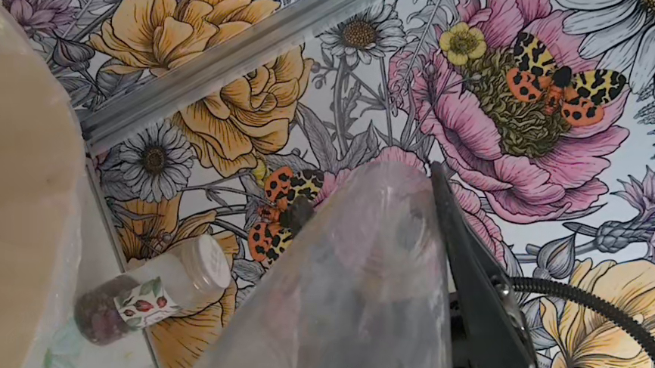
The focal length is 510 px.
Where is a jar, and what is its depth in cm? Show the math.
Position in the image: (168, 285)
Opposite edges: (75, 321), (228, 260)
Size in the image = sqrt((228 - 75)^2 + (321 - 260)^2) = 165 px
True size ≈ 18.0 cm
Depth = focal length * true size / size in the image = 510 * 18.0 / 165 = 55.6 cm
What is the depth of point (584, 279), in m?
0.687
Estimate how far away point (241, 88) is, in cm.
78.2
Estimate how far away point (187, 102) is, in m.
0.789
